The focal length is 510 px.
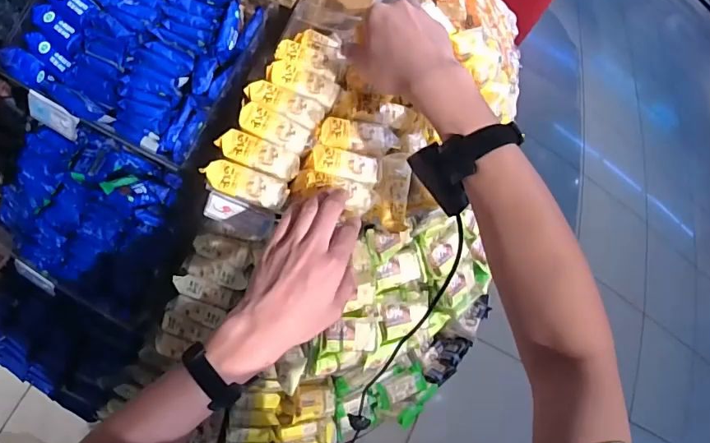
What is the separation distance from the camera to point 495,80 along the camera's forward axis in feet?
2.12

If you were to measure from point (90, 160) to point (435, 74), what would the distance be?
1.709 feet

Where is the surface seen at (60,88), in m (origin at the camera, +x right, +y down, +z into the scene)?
(-0.350, -0.162, 0.519)

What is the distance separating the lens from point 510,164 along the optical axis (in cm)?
40.2

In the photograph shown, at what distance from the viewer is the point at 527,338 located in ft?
1.26

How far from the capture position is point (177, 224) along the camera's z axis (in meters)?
0.69

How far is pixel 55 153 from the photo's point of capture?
64.8 centimetres

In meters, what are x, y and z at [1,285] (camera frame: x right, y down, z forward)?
(-0.630, 0.129, 0.750)

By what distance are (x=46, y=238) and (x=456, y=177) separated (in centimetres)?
59.8

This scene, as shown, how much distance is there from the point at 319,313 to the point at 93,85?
38.3 cm

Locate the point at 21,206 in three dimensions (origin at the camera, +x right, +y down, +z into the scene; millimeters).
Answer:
(-500, -18, 646)

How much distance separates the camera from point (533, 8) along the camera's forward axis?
90.55 inches

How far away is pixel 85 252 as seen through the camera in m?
0.67

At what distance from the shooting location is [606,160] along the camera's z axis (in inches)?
100.00

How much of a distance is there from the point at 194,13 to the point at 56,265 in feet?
1.42

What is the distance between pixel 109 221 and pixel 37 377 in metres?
0.36

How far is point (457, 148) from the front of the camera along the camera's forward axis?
417 millimetres

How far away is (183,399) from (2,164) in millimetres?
526
